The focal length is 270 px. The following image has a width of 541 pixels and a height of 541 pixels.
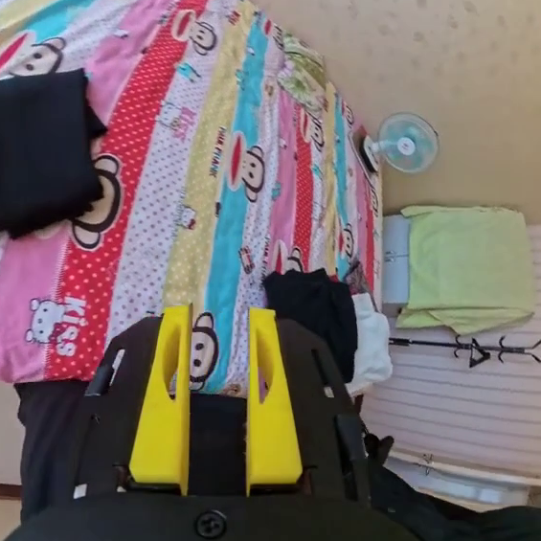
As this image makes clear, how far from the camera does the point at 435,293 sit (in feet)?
6.807

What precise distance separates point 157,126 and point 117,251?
0.337 meters

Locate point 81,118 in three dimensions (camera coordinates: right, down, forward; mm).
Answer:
(-342, -313, 402)

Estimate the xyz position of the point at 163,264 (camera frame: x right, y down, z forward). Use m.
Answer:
(-0.237, -0.017, 0.574)

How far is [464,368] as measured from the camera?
2.054 m

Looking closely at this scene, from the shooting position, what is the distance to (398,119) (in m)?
1.393

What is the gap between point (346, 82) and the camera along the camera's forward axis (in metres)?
1.401

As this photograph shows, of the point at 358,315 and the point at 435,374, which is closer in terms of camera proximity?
the point at 358,315

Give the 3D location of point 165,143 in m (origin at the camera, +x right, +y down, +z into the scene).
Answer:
(-0.245, -0.323, 0.605)

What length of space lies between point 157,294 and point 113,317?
113mm

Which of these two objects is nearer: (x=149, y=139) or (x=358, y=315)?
(x=149, y=139)

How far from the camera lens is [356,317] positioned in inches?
33.24

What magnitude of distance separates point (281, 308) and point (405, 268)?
1896 millimetres

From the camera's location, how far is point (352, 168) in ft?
4.753

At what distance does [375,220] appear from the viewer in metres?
1.589

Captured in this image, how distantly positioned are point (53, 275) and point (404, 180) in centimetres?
238.0

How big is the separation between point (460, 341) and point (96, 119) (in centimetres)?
279.6

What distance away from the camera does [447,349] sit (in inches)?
86.47

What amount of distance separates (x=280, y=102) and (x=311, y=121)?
0.706 feet

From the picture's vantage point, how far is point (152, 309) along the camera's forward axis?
1.762ft

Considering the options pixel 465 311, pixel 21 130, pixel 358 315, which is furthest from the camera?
pixel 465 311

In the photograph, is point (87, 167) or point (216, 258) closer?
point (87, 167)

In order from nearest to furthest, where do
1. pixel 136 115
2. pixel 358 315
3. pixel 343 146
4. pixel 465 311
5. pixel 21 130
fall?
pixel 21 130 → pixel 136 115 → pixel 358 315 → pixel 343 146 → pixel 465 311
